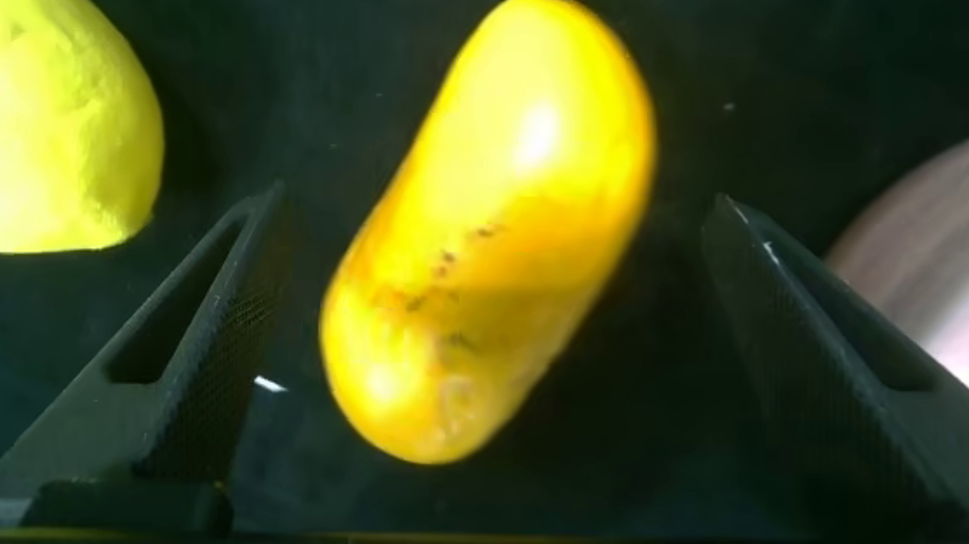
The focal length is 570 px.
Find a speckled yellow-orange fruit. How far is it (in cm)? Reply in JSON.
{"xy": [487, 247], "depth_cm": 11.6}
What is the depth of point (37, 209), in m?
0.114
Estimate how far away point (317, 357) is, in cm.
18.3
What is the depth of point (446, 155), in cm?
11.9
